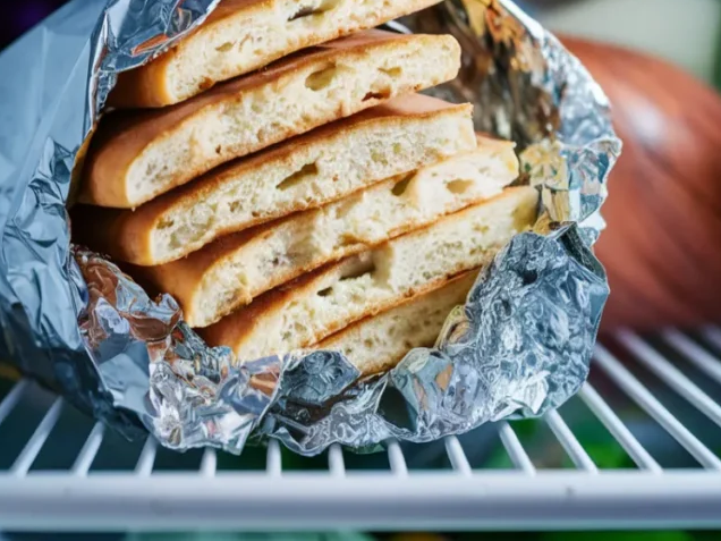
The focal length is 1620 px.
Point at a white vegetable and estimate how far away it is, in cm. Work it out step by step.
Location: (650, 20)
Endpoints: (543, 14), (720, 30)
Size in the image = √((720 - 543)² + (30 - 14)²) = 178 px
Actual size ≈ 9.1 cm
Distance from the camera = focal length · actual size / size in the image = 1620 · 9.1 / 178 = 82.8 cm
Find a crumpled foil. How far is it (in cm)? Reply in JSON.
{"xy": [135, 343], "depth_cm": 58.3}
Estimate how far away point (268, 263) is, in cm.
60.6
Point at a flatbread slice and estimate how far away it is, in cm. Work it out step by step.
Location: (283, 179)
Endpoints: (81, 242), (471, 112)
Size in the image = √((471 - 81)² + (242 - 112)²) = 411 px
Actual size ≈ 15.5 cm
Distance from the camera = focal length · actual size / size in the image = 1620 · 15.5 / 411 = 61.1 cm
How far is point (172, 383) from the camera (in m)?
0.585
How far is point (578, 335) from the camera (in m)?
0.621
